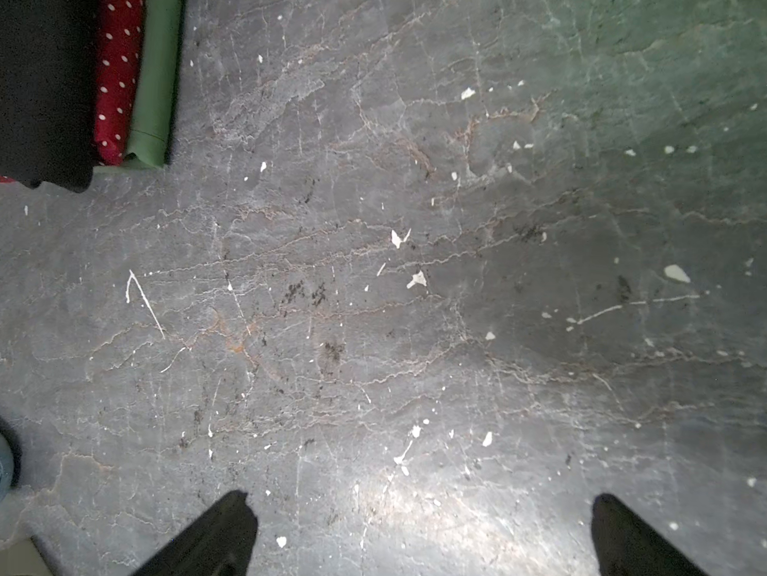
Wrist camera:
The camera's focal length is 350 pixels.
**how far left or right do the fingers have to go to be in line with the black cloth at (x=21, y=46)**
244 millimetres to the left, approximately.

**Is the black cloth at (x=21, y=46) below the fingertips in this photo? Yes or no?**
No.

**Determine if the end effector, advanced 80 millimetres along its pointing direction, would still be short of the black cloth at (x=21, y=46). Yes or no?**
Yes.

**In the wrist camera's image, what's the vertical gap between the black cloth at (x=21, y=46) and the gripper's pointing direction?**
That's 127 millimetres up, gripper frame.

